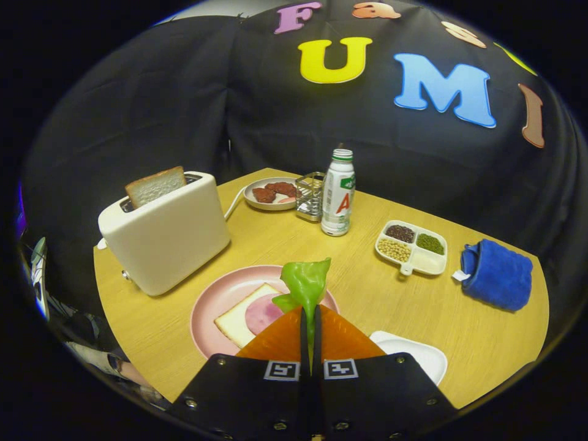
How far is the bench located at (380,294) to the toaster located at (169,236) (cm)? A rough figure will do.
36

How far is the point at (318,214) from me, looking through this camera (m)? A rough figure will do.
0.48

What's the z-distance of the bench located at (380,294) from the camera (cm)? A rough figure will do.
29

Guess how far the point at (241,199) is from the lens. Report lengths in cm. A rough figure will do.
63

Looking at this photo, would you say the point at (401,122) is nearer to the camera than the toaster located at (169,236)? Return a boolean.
False

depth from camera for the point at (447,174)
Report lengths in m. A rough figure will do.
0.51

